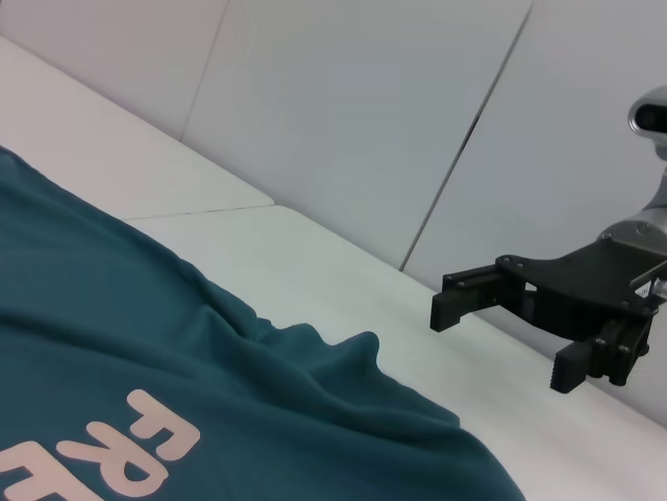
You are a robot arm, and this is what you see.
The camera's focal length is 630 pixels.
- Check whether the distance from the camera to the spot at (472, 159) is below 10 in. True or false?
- false
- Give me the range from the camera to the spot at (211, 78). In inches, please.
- About 35.4 in from the camera.
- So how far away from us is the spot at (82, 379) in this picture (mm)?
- The camera is 351 mm from the spot at (82, 379).
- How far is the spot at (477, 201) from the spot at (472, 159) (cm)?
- About 5.2 cm apart.
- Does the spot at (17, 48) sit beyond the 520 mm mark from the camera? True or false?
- true
